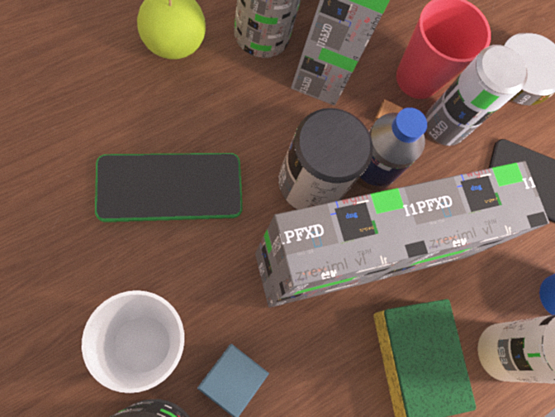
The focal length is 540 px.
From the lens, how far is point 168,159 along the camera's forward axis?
57.3 cm

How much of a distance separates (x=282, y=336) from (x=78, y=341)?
197 millimetres

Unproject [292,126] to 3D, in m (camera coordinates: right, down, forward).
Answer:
(0.017, -0.093, 0.614)

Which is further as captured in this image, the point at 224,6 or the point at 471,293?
the point at 224,6

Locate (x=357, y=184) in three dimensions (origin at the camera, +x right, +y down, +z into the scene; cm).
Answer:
(8.9, -2.7, 60.5)

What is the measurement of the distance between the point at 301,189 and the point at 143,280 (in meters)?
0.181

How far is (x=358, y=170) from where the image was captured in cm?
48.9

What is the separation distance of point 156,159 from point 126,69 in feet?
0.377

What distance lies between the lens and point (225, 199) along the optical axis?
0.570 meters

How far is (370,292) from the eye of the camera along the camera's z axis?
0.572 m

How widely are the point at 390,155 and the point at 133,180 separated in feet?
0.857

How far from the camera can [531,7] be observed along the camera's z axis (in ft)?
2.332

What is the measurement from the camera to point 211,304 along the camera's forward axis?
54.6cm

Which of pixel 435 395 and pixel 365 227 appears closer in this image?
pixel 365 227

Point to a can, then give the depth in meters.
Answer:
[324,158], 0.487 meters

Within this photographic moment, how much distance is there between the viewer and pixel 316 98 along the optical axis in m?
0.626

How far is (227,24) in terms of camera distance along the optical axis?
2.096ft

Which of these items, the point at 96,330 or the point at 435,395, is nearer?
the point at 96,330
